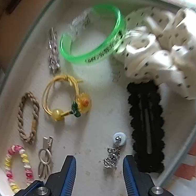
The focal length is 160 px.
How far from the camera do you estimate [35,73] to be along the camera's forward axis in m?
0.202

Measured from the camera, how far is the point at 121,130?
0.477ft

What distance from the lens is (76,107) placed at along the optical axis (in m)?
0.146

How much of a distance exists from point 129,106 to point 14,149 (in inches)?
6.26

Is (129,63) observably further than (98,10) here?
No

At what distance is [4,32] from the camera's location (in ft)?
1.667

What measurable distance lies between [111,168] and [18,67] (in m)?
0.167

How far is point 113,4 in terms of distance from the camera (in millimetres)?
157

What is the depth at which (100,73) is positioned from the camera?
0.535ft

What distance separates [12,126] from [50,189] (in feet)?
0.537

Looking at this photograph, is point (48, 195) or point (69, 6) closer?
point (48, 195)

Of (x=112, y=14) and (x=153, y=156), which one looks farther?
(x=112, y=14)

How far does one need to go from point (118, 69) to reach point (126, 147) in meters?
0.076

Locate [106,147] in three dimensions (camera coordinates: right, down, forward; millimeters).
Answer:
(7, 47, 148)

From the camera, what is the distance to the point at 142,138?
0.436 ft

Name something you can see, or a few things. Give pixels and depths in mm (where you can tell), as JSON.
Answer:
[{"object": "snap clip", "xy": [146, 121], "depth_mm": 132}, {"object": "earring", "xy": [112, 156], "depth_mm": 142}, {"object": "scrunchie", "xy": [168, 51]}, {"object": "tray", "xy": [194, 130], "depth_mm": 99}]

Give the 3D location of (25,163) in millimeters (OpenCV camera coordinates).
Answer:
(-92, 80, 177)

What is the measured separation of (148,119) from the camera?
132 mm
